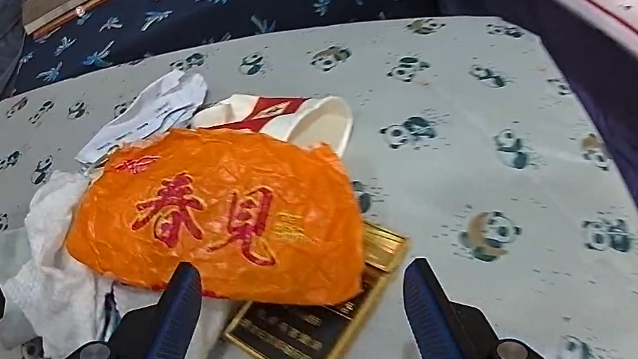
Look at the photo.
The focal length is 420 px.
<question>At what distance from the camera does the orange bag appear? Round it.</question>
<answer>19 cm.</answer>
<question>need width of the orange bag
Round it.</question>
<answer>8 cm.</answer>
